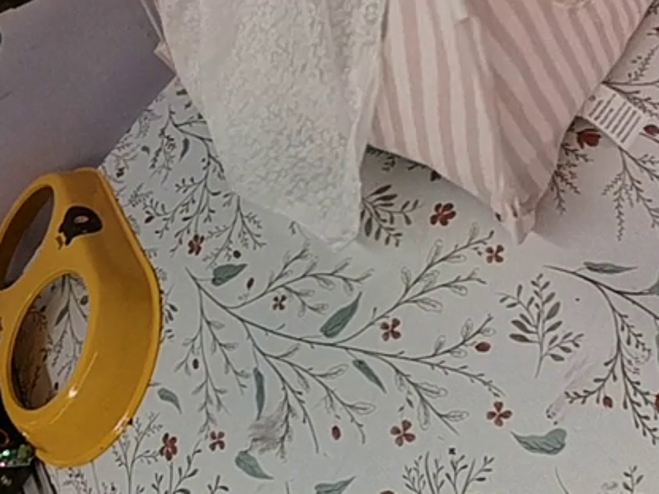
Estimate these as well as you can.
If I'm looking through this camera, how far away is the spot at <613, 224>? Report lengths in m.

about 0.275 meters

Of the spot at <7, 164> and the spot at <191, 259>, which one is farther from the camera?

the spot at <7, 164>

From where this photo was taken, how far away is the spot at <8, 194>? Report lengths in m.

about 0.598 meters

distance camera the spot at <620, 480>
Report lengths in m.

about 0.217 meters

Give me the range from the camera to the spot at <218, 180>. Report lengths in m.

about 0.457 meters

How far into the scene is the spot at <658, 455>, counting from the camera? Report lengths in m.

about 0.213 meters

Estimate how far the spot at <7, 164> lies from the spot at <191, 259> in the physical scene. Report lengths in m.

about 0.338 meters

